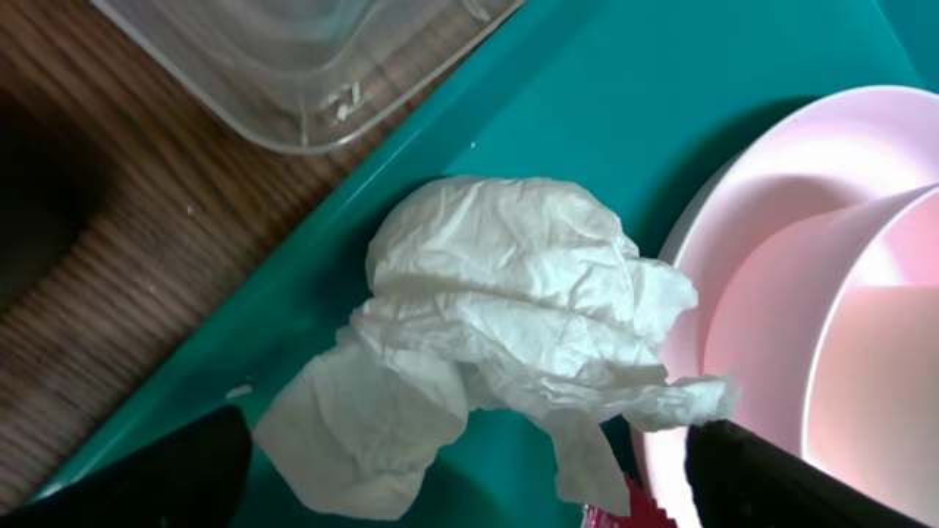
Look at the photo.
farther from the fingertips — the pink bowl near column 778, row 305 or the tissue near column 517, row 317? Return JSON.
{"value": "pink bowl"}

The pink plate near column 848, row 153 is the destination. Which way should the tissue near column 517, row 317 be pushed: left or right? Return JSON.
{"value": "right"}

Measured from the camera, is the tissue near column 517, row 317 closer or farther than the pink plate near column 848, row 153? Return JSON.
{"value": "closer"}

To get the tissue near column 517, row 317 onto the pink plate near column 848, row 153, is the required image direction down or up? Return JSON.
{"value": "up"}

